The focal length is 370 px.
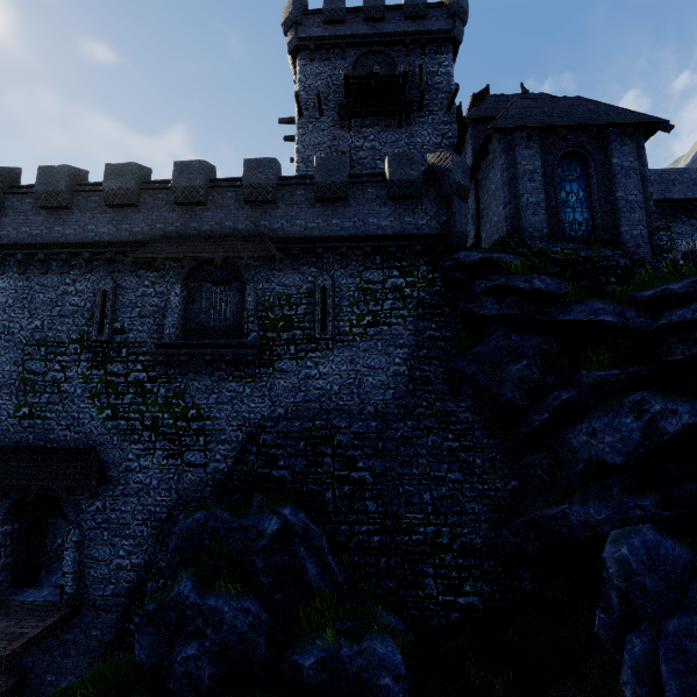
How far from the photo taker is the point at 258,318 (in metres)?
15.2

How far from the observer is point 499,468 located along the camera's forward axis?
526 inches

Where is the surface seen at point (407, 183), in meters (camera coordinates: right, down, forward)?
(2.39, -6.67, 14.96)

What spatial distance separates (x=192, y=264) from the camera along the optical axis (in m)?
15.6

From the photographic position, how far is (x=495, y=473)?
13.3 m

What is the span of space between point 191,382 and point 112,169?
9712 mm

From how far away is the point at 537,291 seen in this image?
43.3 ft

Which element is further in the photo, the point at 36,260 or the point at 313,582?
the point at 36,260

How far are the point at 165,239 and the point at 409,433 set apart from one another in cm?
1263

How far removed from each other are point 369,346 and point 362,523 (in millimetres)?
6447

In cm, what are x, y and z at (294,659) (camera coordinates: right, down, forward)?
(-138, 797, 969)

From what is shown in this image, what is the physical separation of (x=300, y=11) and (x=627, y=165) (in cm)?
2164

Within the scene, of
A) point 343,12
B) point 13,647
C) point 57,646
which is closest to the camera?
point 13,647

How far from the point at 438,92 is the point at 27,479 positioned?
2854cm

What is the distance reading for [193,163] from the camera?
1538 centimetres

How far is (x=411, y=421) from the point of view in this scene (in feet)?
46.5

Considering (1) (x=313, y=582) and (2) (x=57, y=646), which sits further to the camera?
(2) (x=57, y=646)

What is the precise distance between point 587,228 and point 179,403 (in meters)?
18.1

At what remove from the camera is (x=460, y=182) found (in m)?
15.2

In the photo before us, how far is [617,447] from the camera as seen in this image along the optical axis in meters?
10.5

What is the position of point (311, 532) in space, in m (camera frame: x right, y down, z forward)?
(-1.23, 6.01, 12.28)

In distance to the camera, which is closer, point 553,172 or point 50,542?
point 553,172

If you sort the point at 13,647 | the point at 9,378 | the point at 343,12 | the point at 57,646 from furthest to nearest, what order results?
the point at 343,12
the point at 9,378
the point at 57,646
the point at 13,647
